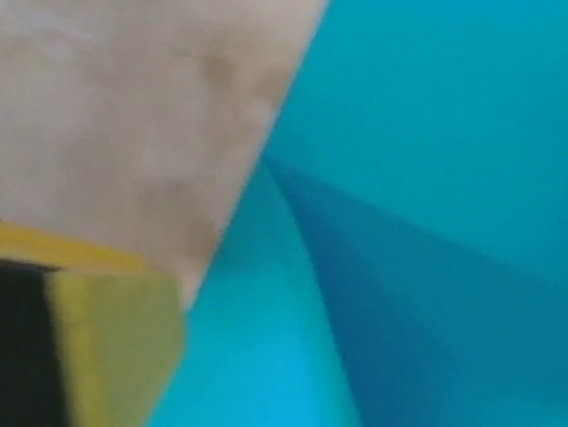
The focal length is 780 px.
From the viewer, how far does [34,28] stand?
191 millimetres

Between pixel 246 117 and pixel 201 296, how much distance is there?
0.039 m

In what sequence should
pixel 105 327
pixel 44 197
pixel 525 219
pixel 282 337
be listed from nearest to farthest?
pixel 105 327 < pixel 525 219 < pixel 282 337 < pixel 44 197

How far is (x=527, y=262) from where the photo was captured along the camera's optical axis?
0.427 ft

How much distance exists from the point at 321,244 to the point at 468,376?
3.6 centimetres

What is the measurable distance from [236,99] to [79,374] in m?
0.076

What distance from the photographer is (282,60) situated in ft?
0.507

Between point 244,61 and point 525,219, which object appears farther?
point 244,61

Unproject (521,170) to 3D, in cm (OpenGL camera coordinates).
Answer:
(4.0, 0.7, -13.0)

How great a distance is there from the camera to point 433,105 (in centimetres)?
13.8

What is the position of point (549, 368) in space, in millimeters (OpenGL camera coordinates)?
(44, -26, -129)

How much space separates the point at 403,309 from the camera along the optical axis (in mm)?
141

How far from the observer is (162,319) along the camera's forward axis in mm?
133

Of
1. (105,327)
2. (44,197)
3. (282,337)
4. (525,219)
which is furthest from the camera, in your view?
(44,197)

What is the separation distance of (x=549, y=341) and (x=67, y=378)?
0.077 metres

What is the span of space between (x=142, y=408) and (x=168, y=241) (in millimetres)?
59

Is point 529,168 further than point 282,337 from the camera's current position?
No

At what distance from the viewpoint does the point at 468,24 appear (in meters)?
0.134

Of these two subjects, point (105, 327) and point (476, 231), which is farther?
point (476, 231)

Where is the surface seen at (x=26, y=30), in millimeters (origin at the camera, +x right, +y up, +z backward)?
(-65, 46, -193)

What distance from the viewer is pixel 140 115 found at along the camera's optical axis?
6.85 inches

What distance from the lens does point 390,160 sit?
142 millimetres
